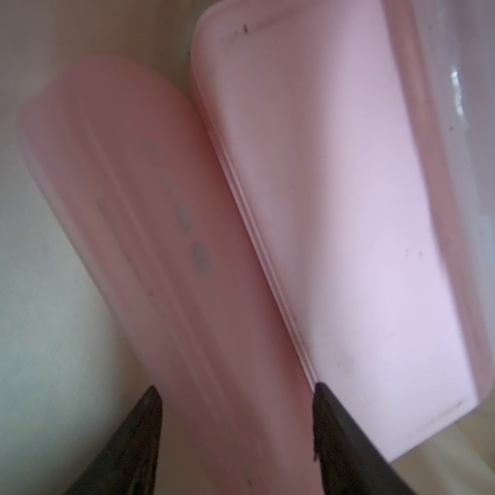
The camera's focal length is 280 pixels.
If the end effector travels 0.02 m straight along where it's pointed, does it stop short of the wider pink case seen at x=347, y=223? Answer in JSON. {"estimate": true}
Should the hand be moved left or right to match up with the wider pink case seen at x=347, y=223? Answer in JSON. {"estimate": "right"}
